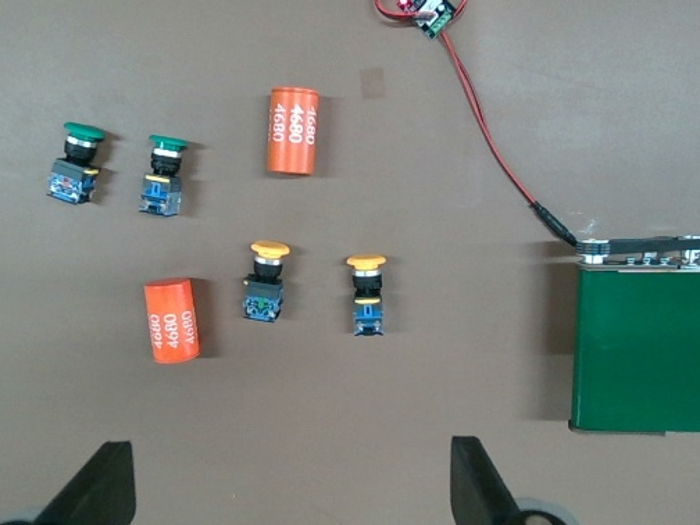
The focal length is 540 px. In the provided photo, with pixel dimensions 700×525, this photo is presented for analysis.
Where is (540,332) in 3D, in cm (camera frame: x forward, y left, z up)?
(56.3, -19.6, -7.2)

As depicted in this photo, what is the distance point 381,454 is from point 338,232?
246 mm

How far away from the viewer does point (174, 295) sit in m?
0.533

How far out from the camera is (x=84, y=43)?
534 millimetres

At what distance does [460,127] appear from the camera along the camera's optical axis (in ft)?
1.755

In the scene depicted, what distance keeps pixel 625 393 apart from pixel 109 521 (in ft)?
1.581

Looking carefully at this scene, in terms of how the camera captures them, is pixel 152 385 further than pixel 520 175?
Yes

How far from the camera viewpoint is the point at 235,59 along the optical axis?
1.748ft

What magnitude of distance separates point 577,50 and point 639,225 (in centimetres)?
18.3

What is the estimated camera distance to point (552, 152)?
21.06 inches

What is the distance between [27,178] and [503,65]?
1.665 feet

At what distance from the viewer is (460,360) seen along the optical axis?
0.571 m

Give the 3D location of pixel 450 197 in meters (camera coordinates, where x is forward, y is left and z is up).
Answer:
(0.546, -0.101, 0.065)

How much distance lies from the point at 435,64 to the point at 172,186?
28.7 cm

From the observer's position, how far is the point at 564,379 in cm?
56.9

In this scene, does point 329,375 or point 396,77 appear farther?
point 329,375

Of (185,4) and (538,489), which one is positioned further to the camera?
(538,489)

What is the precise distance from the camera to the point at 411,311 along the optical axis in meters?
0.566

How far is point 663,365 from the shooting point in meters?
0.493

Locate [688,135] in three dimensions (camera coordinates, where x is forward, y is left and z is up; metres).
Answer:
(0.528, -0.328, 0.124)

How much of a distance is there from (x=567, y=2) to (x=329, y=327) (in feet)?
1.300
